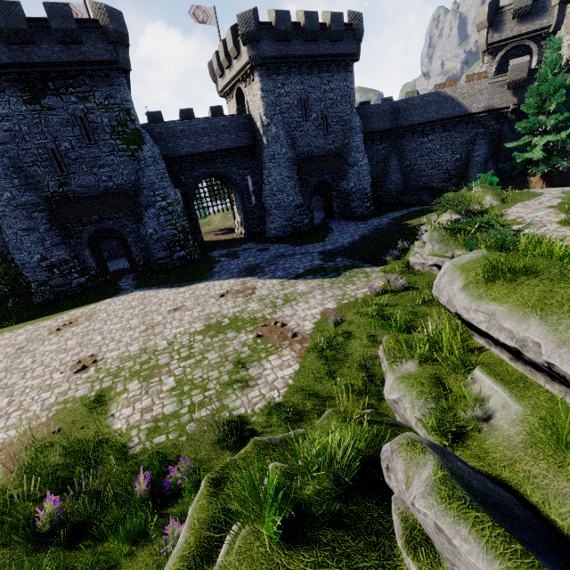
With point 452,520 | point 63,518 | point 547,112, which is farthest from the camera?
point 547,112

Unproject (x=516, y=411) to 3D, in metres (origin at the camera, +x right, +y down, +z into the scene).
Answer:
(3.65, 1.99, 4.50)

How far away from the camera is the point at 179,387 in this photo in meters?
9.48

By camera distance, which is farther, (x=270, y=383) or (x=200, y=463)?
(x=270, y=383)

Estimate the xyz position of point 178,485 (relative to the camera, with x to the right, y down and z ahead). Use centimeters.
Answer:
(-235, 444, 630)

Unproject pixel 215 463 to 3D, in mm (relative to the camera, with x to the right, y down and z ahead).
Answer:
(-1684, 4300, 6863)

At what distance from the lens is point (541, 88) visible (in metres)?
21.0

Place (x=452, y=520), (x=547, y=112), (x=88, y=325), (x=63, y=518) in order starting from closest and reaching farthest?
(x=452, y=520) < (x=63, y=518) < (x=88, y=325) < (x=547, y=112)

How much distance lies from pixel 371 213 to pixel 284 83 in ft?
48.8

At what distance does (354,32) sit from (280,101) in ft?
30.0

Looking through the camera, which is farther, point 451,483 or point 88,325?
point 88,325

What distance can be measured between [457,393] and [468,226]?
870cm

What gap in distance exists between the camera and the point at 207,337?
12.1m

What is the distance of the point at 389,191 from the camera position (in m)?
33.4

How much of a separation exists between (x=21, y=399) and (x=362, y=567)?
41.3 feet

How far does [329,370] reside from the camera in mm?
9047

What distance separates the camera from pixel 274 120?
24.8m

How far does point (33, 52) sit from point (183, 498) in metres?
25.0

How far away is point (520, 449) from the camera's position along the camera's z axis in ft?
13.5

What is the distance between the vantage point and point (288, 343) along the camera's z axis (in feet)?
35.3

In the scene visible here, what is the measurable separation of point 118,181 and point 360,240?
18855mm

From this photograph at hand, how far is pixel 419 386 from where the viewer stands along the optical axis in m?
5.53

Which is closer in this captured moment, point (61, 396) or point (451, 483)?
point (451, 483)
